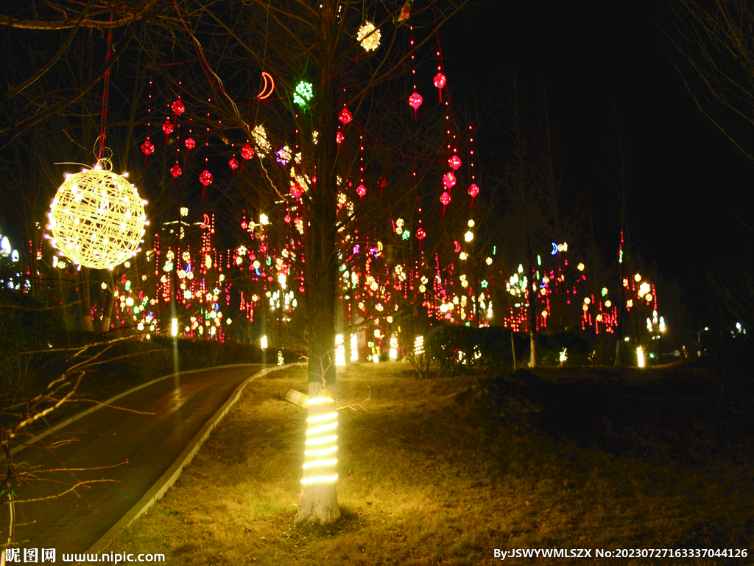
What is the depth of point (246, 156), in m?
6.945
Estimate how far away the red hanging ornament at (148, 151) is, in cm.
753.1
